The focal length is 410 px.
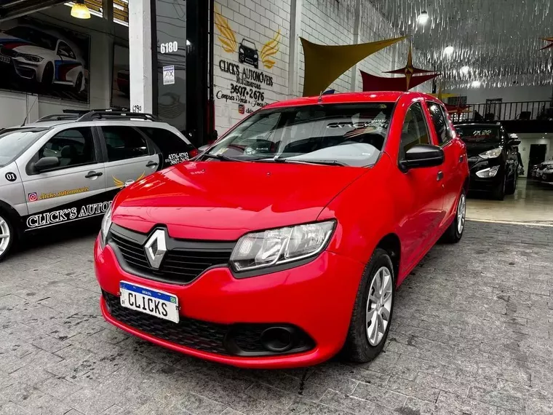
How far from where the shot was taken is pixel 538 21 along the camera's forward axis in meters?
13.3

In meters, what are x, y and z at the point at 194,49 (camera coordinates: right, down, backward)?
(-1.46, -2.81, -7.34)

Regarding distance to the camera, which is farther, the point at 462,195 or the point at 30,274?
the point at 462,195

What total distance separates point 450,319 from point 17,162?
13.8 feet

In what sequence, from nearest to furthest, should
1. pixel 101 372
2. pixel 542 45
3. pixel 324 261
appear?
pixel 324 261, pixel 101 372, pixel 542 45

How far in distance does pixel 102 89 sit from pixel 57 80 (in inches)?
66.8

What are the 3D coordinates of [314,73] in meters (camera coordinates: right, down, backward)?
(0.91, -3.19, -9.82)

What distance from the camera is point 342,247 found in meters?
1.82

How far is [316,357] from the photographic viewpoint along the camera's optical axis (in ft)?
5.88

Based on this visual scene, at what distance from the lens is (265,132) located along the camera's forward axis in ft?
10.3

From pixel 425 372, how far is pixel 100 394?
159 cm

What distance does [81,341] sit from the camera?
2420 millimetres

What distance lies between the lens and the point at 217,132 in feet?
25.9

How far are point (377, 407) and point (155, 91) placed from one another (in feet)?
21.8

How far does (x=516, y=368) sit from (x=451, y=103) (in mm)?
30389

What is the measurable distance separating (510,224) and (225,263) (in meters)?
5.55

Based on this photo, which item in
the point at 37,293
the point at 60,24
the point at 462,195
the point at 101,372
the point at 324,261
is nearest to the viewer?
the point at 324,261

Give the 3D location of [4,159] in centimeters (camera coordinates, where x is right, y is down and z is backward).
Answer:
(-278, -50, -421)

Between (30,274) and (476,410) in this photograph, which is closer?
(476,410)

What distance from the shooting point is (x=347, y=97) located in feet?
10.3

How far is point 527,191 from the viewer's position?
11.8 meters

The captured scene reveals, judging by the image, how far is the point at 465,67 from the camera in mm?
20328

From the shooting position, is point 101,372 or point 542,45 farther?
point 542,45
